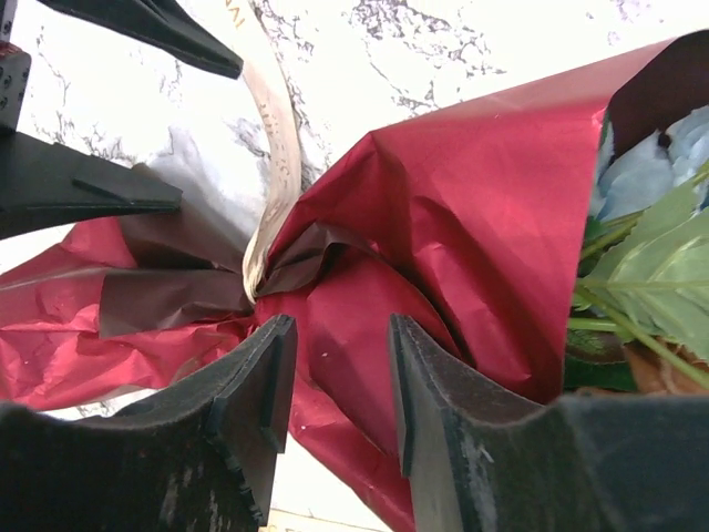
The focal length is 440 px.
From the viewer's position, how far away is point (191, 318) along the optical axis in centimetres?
20.0

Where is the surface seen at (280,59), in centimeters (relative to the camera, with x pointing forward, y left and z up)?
(24.5, 4.4, 11.9)

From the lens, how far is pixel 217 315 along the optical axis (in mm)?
201

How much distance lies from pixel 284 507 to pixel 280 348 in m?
0.160

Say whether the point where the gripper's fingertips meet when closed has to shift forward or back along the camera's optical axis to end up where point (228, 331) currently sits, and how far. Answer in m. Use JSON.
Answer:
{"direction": "forward", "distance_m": 0.053}

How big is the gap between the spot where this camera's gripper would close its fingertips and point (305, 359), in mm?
30

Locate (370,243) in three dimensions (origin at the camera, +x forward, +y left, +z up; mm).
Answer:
(172, -5, 10)

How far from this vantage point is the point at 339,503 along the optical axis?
23.3 centimetres

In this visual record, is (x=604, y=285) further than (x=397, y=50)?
No

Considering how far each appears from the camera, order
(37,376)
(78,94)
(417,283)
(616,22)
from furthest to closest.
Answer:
(78,94)
(37,376)
(616,22)
(417,283)

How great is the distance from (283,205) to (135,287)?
8.0 centimetres

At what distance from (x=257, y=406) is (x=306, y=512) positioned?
0.168m

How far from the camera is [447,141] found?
0.131m

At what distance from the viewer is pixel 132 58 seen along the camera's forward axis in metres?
0.284

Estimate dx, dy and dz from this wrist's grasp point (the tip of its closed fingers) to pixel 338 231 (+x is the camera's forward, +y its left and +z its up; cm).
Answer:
(2.9, 0.2, 3.5)

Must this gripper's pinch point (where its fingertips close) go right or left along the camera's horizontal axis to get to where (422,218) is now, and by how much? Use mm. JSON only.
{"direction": "right", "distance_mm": 27}

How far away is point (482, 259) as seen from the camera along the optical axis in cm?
12.8

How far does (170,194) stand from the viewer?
22.8cm

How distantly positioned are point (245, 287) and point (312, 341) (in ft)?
0.178

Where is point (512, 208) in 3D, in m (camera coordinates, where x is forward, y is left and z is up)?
(0.116, -0.041, 0.016)

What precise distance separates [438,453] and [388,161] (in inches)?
4.13

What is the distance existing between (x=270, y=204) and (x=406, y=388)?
125 mm

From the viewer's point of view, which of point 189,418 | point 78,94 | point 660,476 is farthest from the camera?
point 78,94

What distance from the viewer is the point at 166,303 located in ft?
0.657

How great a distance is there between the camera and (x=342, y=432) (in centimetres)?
17.2

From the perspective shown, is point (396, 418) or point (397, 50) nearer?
point (396, 418)

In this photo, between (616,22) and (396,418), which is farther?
(616,22)
